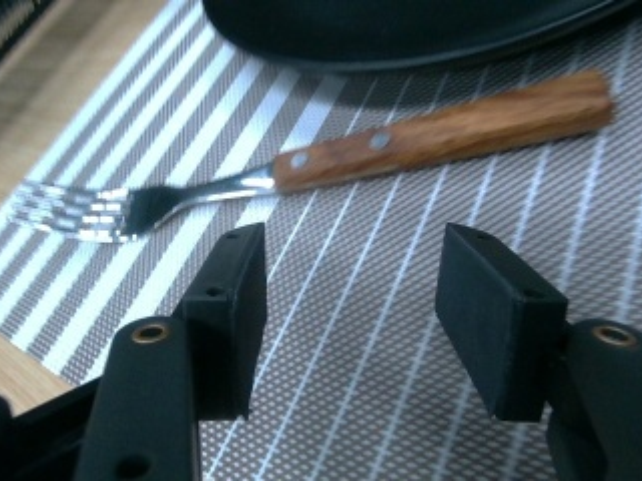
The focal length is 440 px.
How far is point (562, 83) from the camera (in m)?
0.12
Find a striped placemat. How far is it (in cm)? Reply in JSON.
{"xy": [606, 203], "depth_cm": 11.2}
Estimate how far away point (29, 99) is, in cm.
26.8
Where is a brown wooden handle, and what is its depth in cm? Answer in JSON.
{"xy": [542, 113], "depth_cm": 11.8}
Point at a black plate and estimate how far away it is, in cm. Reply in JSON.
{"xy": [330, 35], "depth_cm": 16.8}
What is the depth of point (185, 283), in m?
0.15
